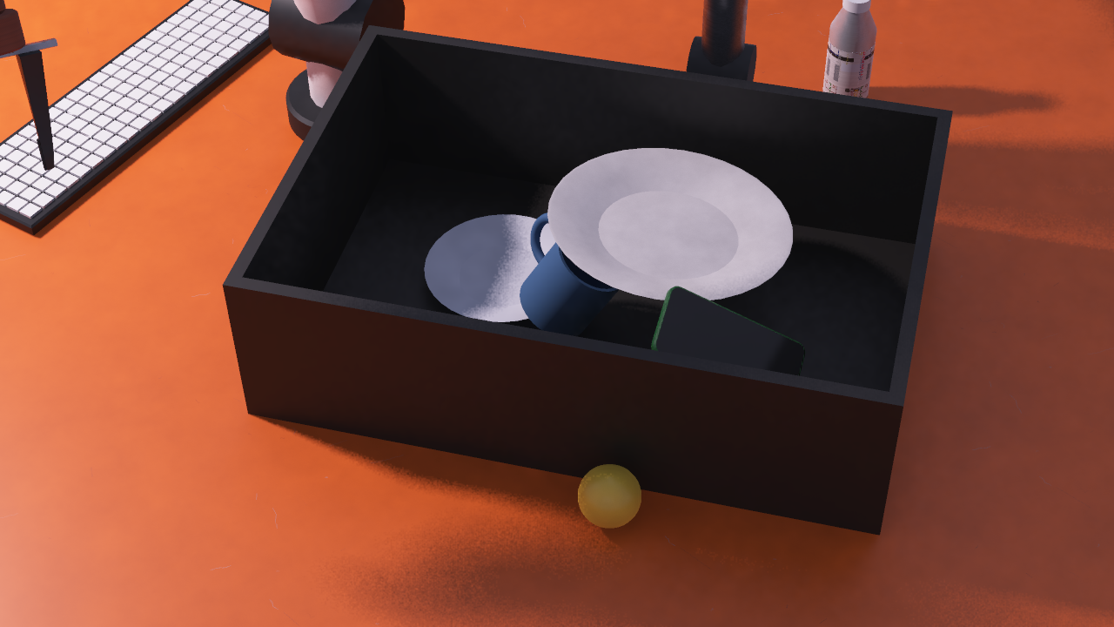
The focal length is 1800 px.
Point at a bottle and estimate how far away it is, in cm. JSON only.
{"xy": [850, 50], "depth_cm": 195.8}
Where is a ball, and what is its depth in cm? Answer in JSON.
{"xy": [609, 495], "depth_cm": 156.8}
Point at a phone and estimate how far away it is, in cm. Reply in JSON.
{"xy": [722, 335], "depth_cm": 163.1}
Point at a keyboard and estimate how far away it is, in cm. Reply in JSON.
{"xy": [126, 106], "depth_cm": 201.9}
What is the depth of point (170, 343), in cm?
177.7
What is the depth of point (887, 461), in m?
1.529
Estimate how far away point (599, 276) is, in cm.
165.8
